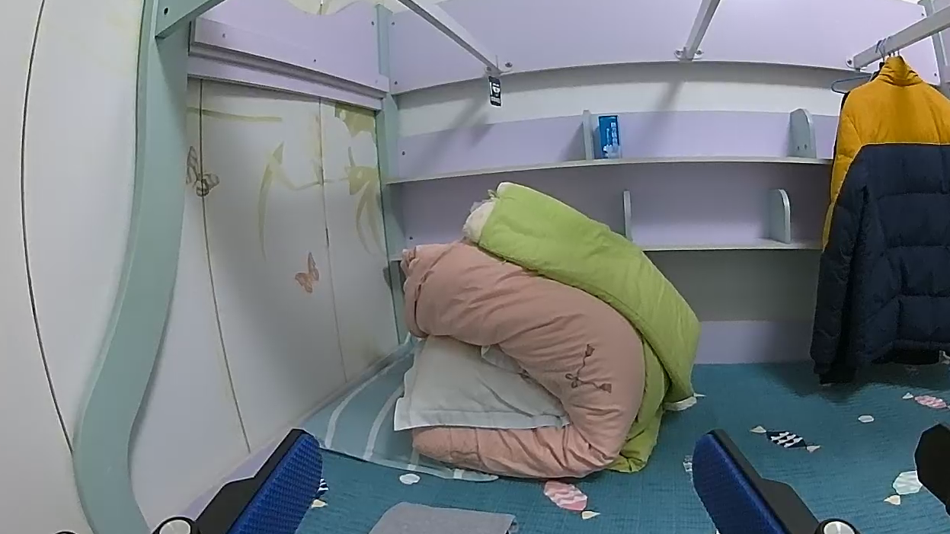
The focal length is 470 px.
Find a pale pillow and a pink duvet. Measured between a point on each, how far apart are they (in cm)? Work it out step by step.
Pale pillow: at (469, 398), depth ≈ 91.4 cm
Pink duvet: at (529, 360), depth ≈ 88.8 cm
Difference in the image plane ≈ 14.1 cm
Depth difference = 91.4 - 88.8 = 2.6 cm
Total distance = √(difference in the image plane² + depth difference²) = √(14.1² + 2.6²) = 14.3 cm
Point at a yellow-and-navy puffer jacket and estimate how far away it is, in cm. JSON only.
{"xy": [902, 237], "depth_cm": 80.6}
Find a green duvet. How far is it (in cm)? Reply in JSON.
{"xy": [583, 261], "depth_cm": 95.8}
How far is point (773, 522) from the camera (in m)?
0.074
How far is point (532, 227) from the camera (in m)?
0.981
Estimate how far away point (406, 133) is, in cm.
144.0
